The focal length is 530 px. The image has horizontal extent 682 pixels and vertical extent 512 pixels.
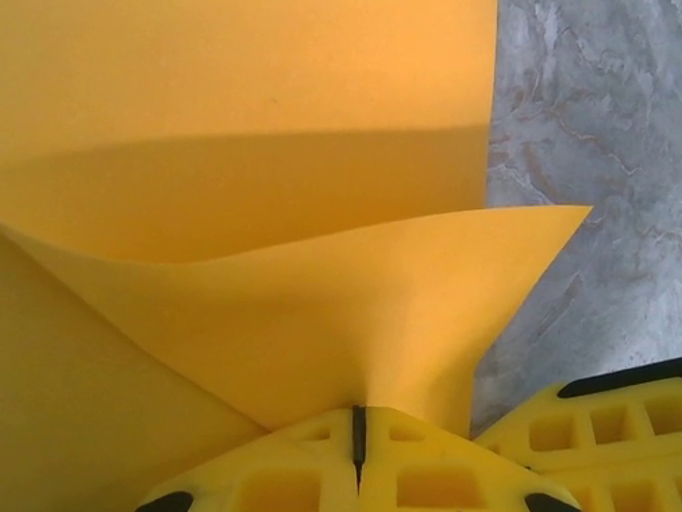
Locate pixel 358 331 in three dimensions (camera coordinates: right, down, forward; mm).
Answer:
(3, 12, 87)

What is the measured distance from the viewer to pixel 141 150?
0.06m

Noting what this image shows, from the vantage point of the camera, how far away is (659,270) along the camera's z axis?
19.3 cm

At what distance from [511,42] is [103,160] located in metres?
0.09

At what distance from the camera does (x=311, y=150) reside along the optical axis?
79mm

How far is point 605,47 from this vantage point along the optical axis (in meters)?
0.14

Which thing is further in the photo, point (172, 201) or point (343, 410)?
point (343, 410)

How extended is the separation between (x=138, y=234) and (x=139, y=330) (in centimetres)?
1.2

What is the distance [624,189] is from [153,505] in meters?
0.15

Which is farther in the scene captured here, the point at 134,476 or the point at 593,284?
the point at 593,284

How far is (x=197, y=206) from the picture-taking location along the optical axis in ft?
0.23

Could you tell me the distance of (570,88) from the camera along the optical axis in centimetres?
12.7

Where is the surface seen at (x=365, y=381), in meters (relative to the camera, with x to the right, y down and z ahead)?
(0.004, 0.022, 0.092)

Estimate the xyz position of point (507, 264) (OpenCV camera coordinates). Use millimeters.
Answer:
(37, 2, 117)

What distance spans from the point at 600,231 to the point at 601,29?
5.6 cm

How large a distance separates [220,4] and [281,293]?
0.126 ft

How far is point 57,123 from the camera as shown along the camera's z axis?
56mm

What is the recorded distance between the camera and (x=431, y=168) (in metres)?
0.10

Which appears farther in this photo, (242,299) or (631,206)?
(631,206)

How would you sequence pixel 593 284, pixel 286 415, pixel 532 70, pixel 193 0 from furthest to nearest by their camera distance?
pixel 593 284 > pixel 532 70 > pixel 286 415 > pixel 193 0

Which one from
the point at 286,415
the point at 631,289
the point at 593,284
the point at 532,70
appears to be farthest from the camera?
the point at 631,289

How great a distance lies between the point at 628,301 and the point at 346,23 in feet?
0.48

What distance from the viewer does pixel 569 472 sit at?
3.99 inches
